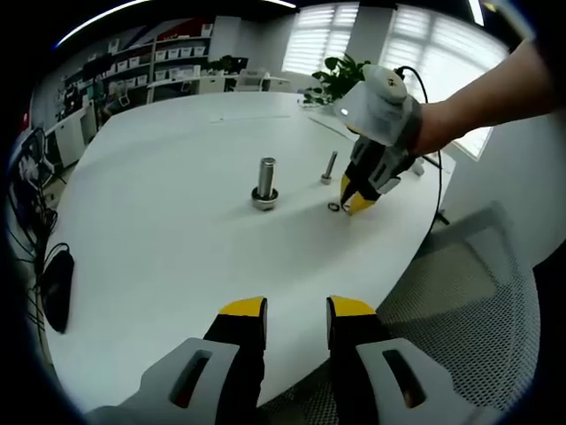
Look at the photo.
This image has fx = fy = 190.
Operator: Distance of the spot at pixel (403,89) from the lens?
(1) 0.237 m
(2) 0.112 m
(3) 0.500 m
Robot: 2
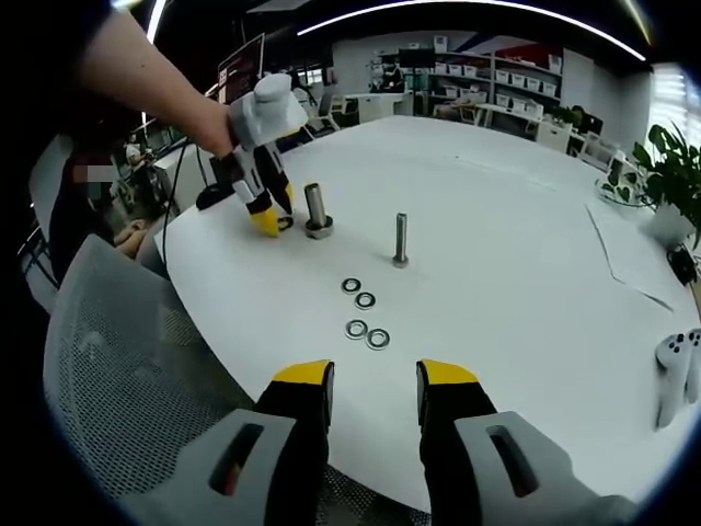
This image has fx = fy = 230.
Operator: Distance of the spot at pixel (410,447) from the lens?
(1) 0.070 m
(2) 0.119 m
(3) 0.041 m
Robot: 2
